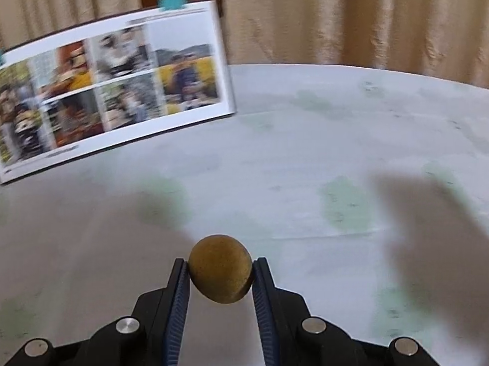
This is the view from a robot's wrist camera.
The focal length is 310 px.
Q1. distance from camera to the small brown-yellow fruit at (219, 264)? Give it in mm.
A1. 110 mm.

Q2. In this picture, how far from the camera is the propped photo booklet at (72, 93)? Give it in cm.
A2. 28.6 cm.

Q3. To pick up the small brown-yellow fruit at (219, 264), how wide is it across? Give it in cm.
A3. 2.4 cm.

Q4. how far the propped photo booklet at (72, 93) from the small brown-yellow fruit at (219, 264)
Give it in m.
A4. 0.268 m.

